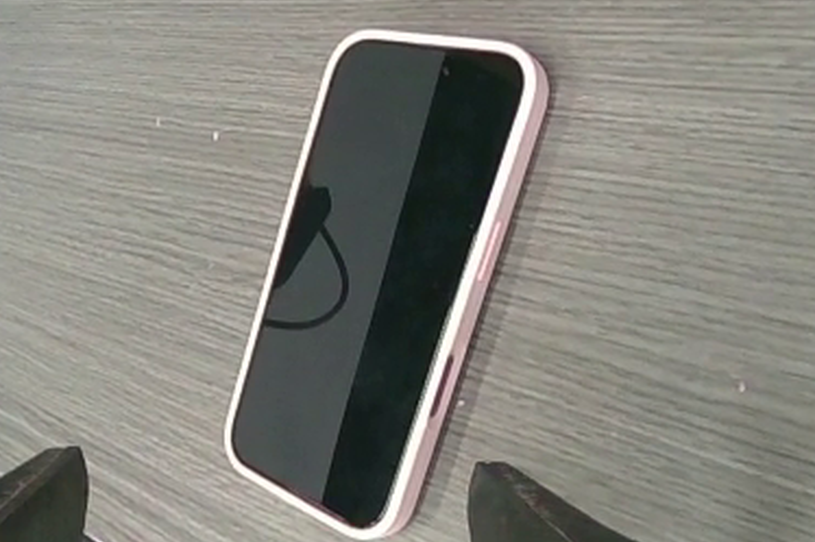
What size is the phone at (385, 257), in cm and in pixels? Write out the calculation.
Actual size ≈ 14.8 cm
Edge pixels: (309, 511), (451, 38)
Apparent size = √((451 − 309)² + (511 − 38)²) = 494 px
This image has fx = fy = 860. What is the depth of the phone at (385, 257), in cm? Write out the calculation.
Distance = focal length × actual size / apparent size = 860 × 14.8 / 494 = 25.8 cm
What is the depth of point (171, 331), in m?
0.332
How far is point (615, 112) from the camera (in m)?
0.226
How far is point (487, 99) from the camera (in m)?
0.237
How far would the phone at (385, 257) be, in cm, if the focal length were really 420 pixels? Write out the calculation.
Distance = focal length × actual size / apparent size = 420 × 14.8 / 494 = 12.6 cm
